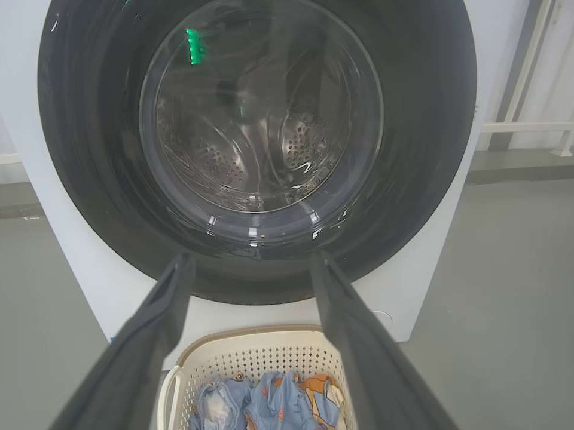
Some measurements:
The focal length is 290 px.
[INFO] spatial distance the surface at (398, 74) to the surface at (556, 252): 37.9 in
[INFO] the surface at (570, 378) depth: 23.5 in
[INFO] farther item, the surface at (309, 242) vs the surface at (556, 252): The surface at (556, 252)
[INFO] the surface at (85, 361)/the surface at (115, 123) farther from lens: The surface at (85, 361)
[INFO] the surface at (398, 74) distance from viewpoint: 13.0 in
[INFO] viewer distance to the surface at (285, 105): 15.5 in
